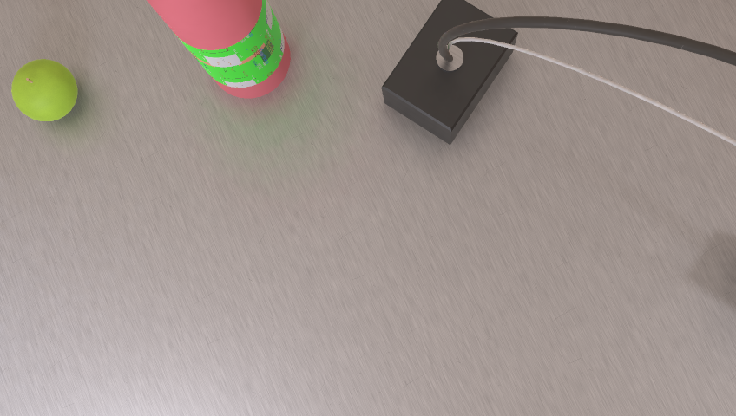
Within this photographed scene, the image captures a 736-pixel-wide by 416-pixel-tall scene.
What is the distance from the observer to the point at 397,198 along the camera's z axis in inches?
34.97

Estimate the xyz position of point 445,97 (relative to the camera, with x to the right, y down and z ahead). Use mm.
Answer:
(75, -107, 837)

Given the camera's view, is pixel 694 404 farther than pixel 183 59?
No

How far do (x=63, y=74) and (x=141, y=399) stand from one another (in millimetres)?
341

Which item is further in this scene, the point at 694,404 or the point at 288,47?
the point at 288,47

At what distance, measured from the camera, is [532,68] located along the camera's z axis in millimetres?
898

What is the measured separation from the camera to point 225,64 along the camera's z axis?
2.635 feet

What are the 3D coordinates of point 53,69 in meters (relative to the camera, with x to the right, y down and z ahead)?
(-0.320, -0.141, 0.882)

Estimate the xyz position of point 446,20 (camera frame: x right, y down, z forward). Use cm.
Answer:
(7.7, -18.4, 84.8)

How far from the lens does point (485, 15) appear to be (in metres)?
0.846

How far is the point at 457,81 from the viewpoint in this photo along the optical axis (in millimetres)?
838

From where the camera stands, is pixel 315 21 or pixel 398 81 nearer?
pixel 398 81

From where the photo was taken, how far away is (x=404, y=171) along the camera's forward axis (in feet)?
2.926

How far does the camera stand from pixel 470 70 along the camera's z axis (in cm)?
83.9

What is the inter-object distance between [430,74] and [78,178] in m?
0.387

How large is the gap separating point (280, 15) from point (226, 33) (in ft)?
0.666

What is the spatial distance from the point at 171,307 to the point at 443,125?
33.3 cm

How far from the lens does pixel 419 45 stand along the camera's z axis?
0.846 m

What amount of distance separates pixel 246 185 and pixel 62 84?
0.213 m

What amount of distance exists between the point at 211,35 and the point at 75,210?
0.962ft

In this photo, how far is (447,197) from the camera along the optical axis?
885mm
